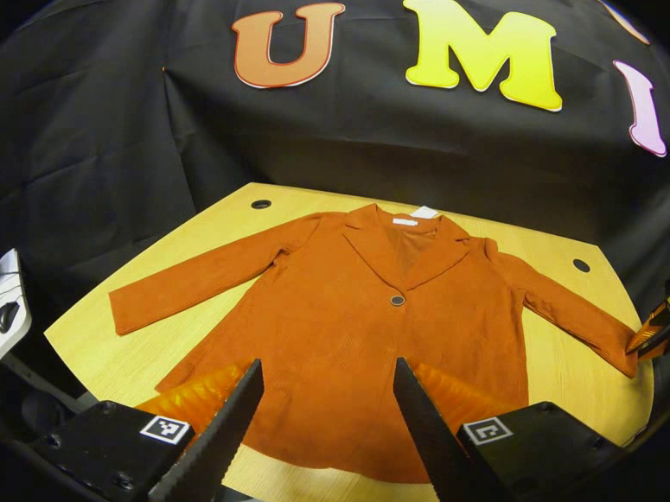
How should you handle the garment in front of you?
Grip the fabric gently and lift it slowly, taking care not to pull on the button.

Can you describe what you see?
A rust-orange jacket with long sleeves is spread out on a light wooden table in front of a black cloth backdrop decorated with large colourful letters, with my gripper's jaws in the foreground.

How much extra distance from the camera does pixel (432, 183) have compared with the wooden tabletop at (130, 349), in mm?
305

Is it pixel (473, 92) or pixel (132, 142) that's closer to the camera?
pixel (473, 92)

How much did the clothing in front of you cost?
I can't tell its price from the photo.

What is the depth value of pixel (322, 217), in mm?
620

